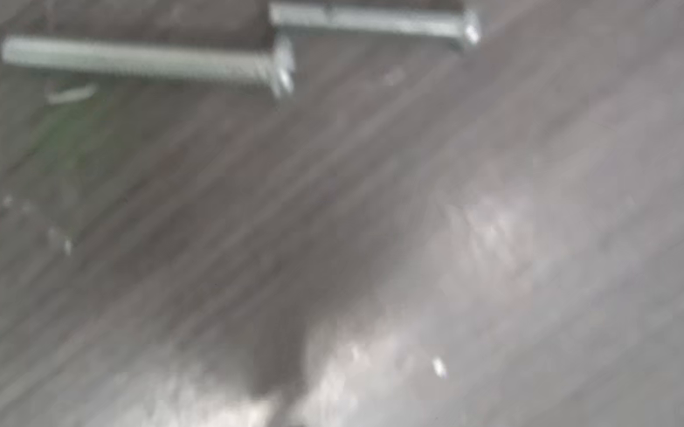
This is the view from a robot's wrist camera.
> which is deeper the point at (x=639, y=402) or the point at (x=458, y=167)
the point at (x=639, y=402)
> Between the point at (x=549, y=314) and the point at (x=639, y=402), what's the distance?
approx. 2.9 cm
> Distance from the point at (x=223, y=348) to the point at (x=332, y=189)?
approx. 3.4 cm
> Camera-to-point at (x=223, y=348) range?
approx. 10.7 cm
> How far into the scene is the point at (x=424, y=237), counting from the camera?
approx. 10.7 cm
> What's the depth of the point at (x=197, y=406) in this frame?
approx. 11.0 cm
